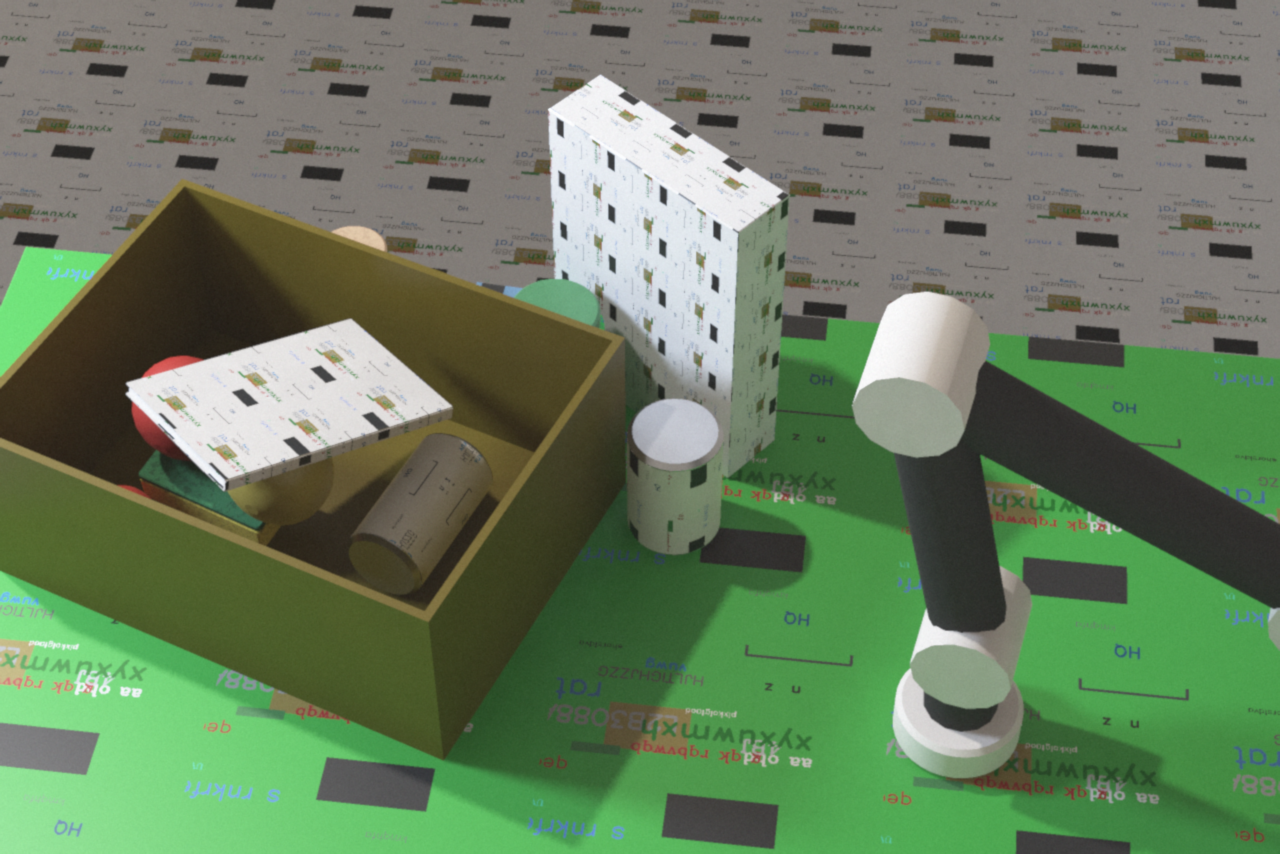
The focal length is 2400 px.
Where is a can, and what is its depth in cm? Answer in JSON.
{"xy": [420, 514], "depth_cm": 184.0}
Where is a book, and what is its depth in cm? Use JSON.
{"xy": [287, 403], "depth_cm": 179.5}
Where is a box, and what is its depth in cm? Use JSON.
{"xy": [673, 258], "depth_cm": 182.4}
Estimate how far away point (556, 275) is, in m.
1.966
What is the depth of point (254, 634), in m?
1.768
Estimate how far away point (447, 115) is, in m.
3.597
